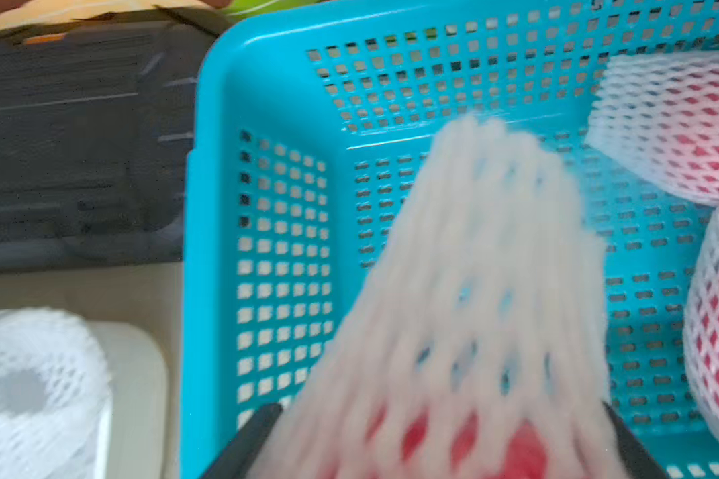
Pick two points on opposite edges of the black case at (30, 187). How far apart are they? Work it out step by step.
Actual size ~ 13.7 cm
Edges: (22, 45), (36, 268)
Apparent size = sqrt((36 - 22)**2 + (268 - 45)**2) = 223 px
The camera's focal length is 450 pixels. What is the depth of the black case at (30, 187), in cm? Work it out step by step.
Distance = focal length * actual size / apparent size = 450 * 13.7 / 223 = 27.6 cm
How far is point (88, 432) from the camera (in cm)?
22.4
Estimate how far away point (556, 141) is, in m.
0.30
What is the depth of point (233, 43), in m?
0.23
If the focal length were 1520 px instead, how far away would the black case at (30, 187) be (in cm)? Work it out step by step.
Distance = focal length * actual size / apparent size = 1520 * 13.7 / 223 = 93.4 cm
